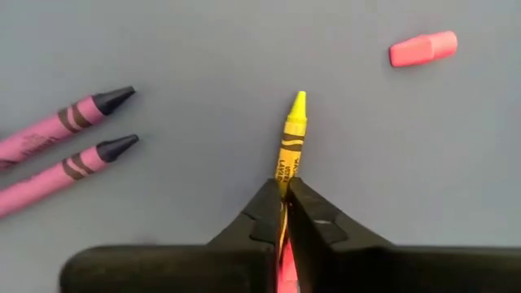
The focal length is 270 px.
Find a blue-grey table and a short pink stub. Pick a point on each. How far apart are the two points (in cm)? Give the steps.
Blue-grey table: pixel (203, 49), depth ≈ 9.9 cm
Short pink stub: pixel (423, 49), depth ≈ 11.0 cm
Gap in the image plane ≈ 8.9 cm
Depth gap = 11.0 − 9.9 = 1.1 cm
Total distance = √(gap in the image plane² + depth gap²) = √(8.9² + 1.1²) = 9.0 cm
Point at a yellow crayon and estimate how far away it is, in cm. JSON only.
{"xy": [291, 139], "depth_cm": 10.7}
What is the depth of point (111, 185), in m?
0.100
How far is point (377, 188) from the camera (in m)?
0.127
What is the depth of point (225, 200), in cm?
11.2
